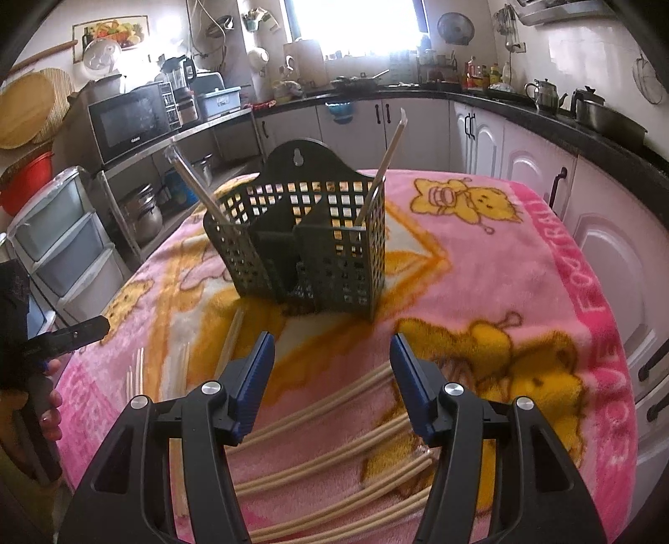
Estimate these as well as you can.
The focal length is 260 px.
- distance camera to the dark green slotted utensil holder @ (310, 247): 217 millimeters
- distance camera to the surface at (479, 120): 781 millimeters
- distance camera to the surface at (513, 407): 61 millimeters
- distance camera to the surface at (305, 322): 265 millimeters
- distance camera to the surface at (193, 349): 257 millimeters
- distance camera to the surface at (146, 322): 301 millimeters
